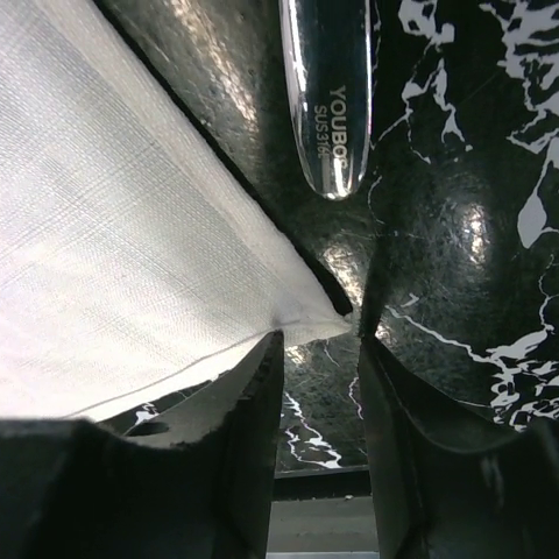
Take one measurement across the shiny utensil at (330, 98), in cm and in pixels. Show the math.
True span ≈ 1.6 cm
Edges: (289, 100), (370, 98)
Span in pixels = √((370 − 289)² + (100 − 98)²) = 81 px
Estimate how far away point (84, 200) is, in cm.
11.5
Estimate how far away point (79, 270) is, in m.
0.136
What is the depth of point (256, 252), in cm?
12.4
